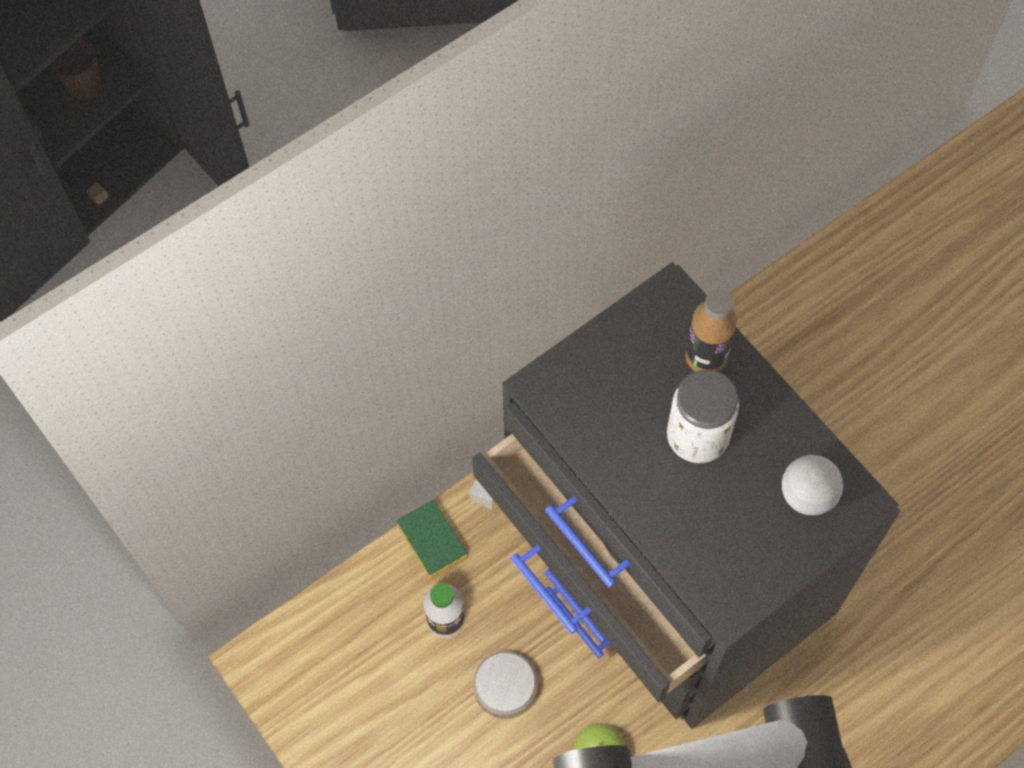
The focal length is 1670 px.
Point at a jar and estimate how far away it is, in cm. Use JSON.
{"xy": [702, 416], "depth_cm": 180.4}
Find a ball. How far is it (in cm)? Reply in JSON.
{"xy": [812, 485], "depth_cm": 182.3}
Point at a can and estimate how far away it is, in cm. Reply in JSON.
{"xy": [505, 684], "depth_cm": 220.0}
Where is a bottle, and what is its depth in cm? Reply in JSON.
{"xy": [444, 610], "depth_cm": 217.1}
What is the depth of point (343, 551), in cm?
307.3
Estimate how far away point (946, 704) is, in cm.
221.8
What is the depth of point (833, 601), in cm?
213.3
